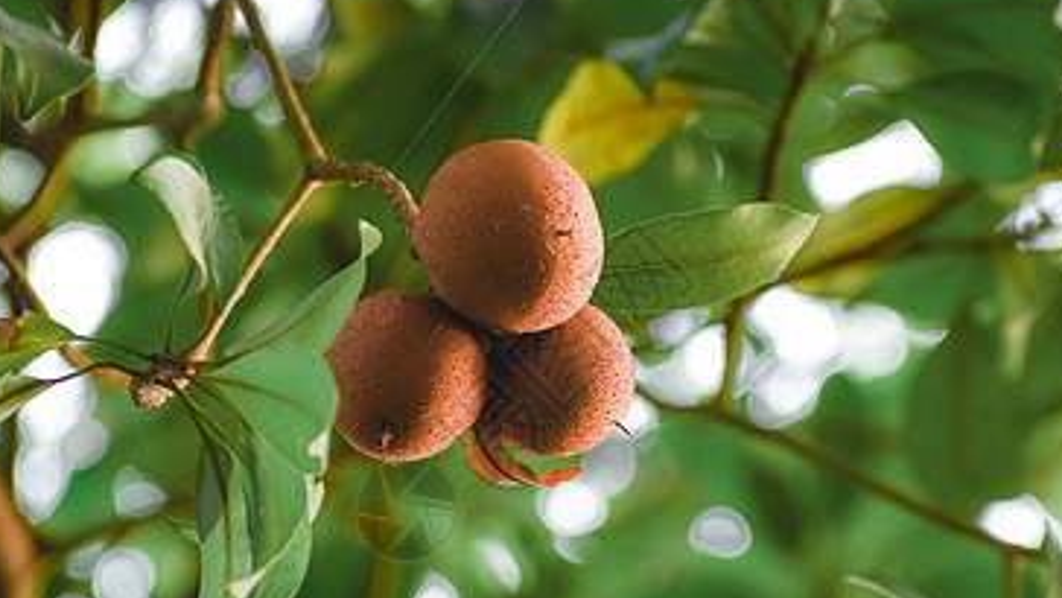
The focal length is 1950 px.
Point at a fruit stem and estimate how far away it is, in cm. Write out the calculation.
Location: (252, 269)
Opposite edges: (191, 363), (310, 179)
Size in pixels = sqrt((310 - 191)^2 + (363 - 179)^2) = 219 px
True size ≈ 7.1 cm
Distance = focal length * true size / size in pixels = 1950 * 7.1 / 219 = 63.2 cm
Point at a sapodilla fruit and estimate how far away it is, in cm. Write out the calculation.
Location: (509, 237)
Opposite edges: (453, 156), (564, 319)
Size in pixels = sqrt((564 - 453)^2 + (319 - 156)^2) = 197 px
True size ≈ 5.9 cm
Distance = focal length * true size / size in pixels = 1950 * 5.9 / 197 = 58.4 cm
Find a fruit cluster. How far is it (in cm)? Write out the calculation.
Location: (491, 325)
Opposite edges: (436, 453), (555, 156)
Size in pixels = sqrt((555 - 436)^2 + (453 - 156)^2) = 320 px
True size ≈ 9.8 cm
Distance = focal length * true size / size in pixels = 1950 * 9.8 / 320 = 59.7 cm
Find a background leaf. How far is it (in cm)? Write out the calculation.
Location: (698, 258)
Opposite edges: (593, 293), (815, 223)
Size in pixels = sqrt((815 - 593)^2 + (293 - 223)^2) = 233 px
True size ≈ 7.4 cm
Distance = focal length * true size / size in pixels = 1950 * 7.4 / 233 = 61.9 cm
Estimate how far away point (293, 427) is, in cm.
57.2
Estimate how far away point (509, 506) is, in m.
1.16
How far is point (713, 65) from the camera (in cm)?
82.9
